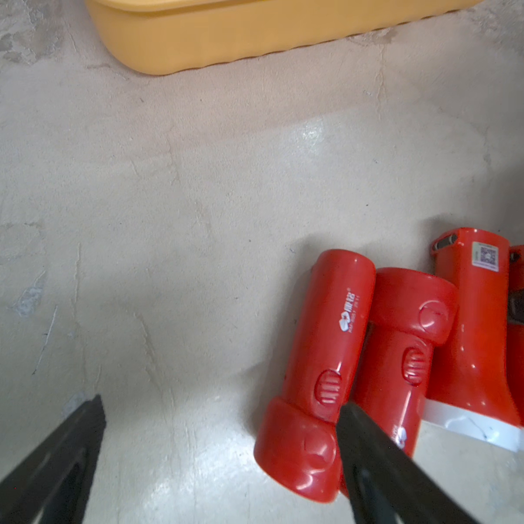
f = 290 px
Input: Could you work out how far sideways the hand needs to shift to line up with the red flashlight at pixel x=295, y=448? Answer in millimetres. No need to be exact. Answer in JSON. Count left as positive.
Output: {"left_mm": -35}
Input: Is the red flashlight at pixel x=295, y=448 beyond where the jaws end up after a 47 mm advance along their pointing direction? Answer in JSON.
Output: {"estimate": false}
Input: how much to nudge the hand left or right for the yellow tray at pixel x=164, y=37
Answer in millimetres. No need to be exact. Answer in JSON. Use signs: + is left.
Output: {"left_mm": 34}
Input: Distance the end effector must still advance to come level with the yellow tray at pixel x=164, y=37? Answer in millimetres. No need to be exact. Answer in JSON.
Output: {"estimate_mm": 143}
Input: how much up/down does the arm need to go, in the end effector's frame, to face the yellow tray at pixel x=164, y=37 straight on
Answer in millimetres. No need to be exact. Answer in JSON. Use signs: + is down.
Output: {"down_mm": -116}
